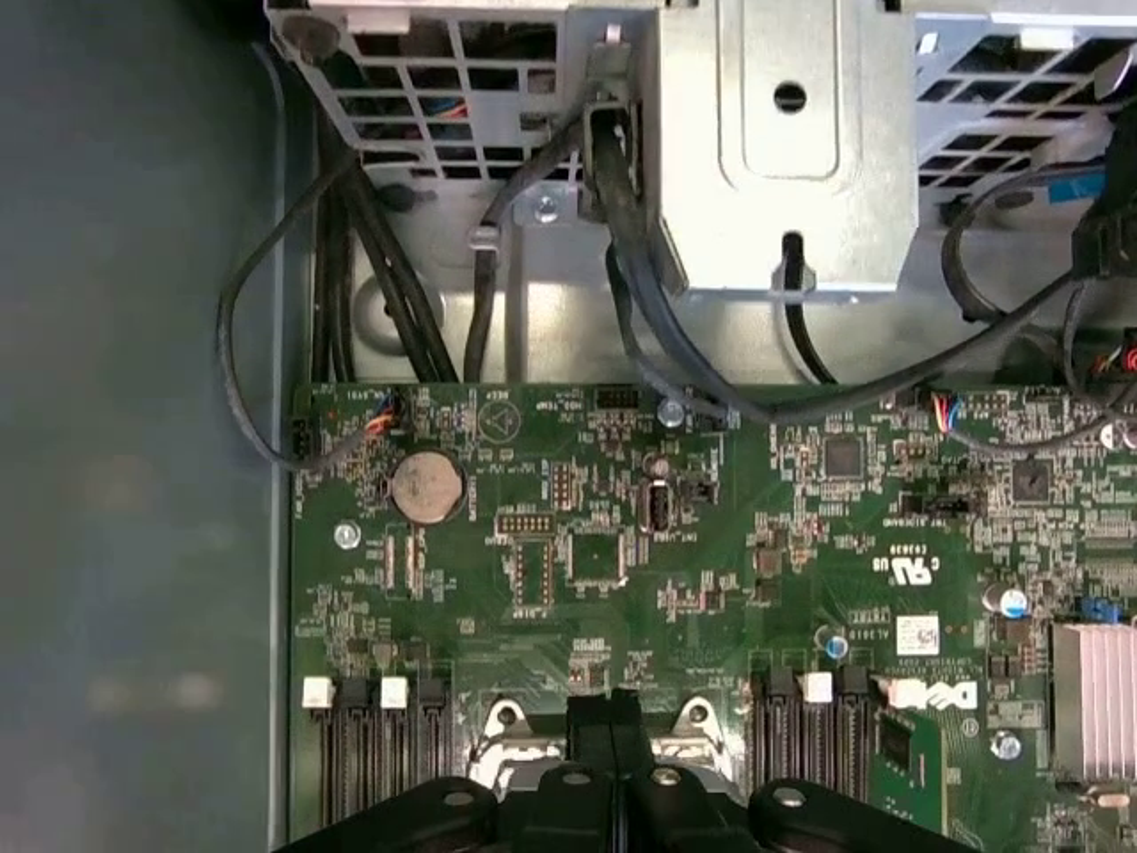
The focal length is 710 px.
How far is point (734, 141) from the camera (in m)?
0.128
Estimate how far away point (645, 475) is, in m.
0.206
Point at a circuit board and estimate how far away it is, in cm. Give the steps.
Location: (535, 546)
Endpoints: (293, 607), (1059, 623)
Apparent size = sqrt((1059 - 293)^2 + (623 - 607)^2) = 766 px
Real size ≈ 22.7 cm
Distance from the camera = focal length * real size / apparent size = 710 * 22.7 / 766 = 21.0 cm
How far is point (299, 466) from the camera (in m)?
0.185
